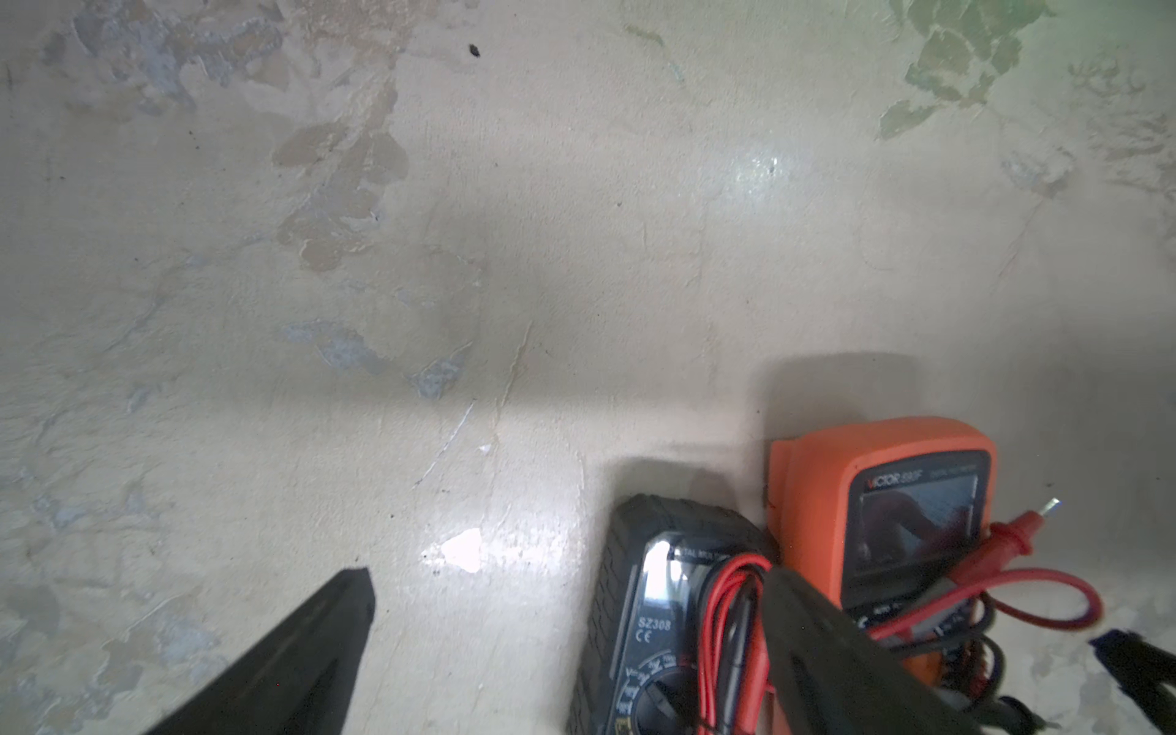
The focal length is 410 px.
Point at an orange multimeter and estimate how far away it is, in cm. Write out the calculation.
Location: (879, 493)
Edge pixels: (775, 537), (988, 509)
Span in pixels = sqrt((988 - 775)**2 + (537 - 509)**2) = 215 px
Actual span ~ 8.1 cm
Distance from the camera = focal length * actual span / span in pixels = 410 * 8.1 / 215 = 15.4 cm
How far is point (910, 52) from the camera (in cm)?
19.3
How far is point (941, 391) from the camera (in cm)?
20.7
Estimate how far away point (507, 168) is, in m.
0.165
